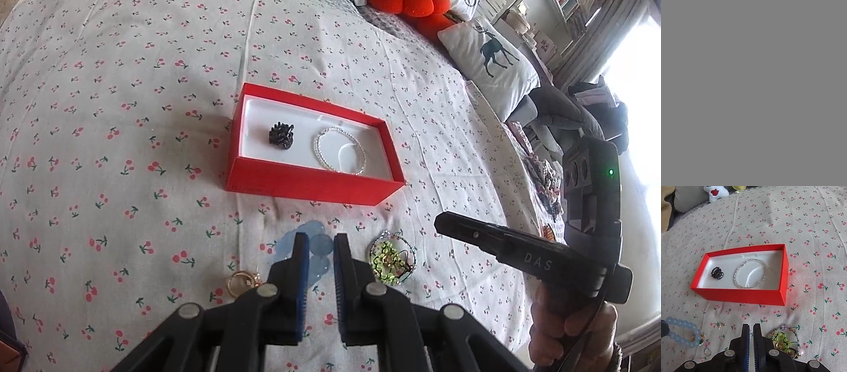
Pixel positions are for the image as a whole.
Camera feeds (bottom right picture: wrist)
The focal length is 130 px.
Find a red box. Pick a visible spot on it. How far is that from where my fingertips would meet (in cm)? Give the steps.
Where the fingertips would meet: pixel (752, 330), depth ~ 12.9 cm
Red box: pixel (740, 297), depth ~ 22.2 cm
Forward = object depth - fingertip depth = 22.2 - 12.9 = 9.3 cm
Right of the fingertips ~ -2.0 cm
Down from the fingertips ~ -3.2 cm
Distance = sqrt(forward**2 + right**2 + down**2) = sqrt(9.3**2 + (-2.0)**2 + (-3.2)**2) = 10.0 cm
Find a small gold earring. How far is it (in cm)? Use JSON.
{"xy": [720, 325], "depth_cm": 24.5}
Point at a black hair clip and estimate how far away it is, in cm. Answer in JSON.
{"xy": [716, 272], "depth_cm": 24.4}
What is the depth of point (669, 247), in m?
0.519
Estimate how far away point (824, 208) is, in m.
0.270
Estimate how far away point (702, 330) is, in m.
0.254
